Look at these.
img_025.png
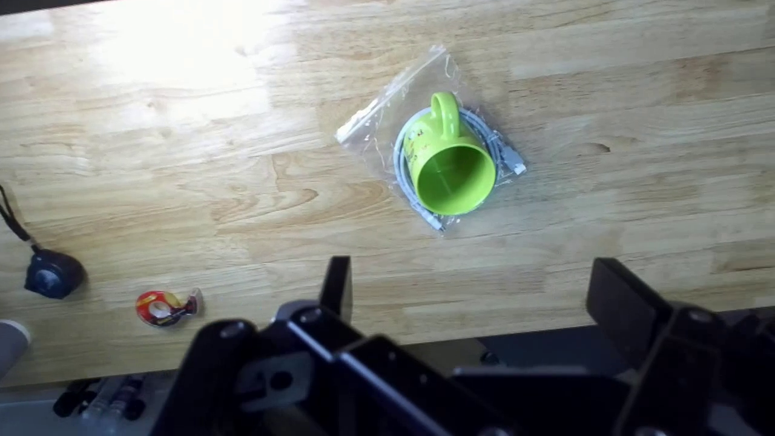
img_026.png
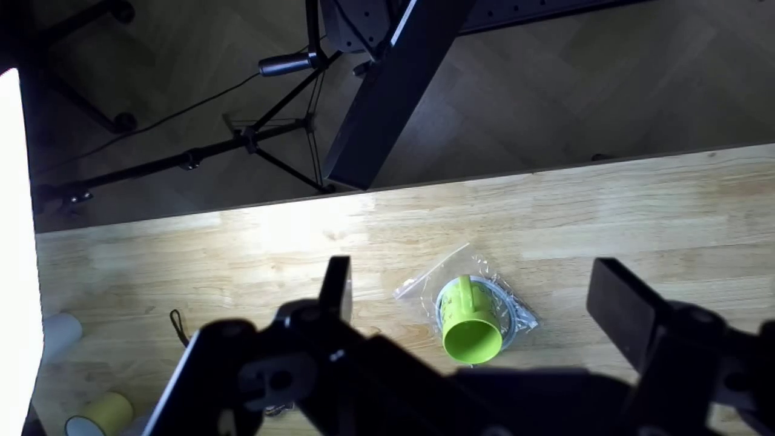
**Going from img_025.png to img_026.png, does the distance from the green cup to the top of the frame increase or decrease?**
increase

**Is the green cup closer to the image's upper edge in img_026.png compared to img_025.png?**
no

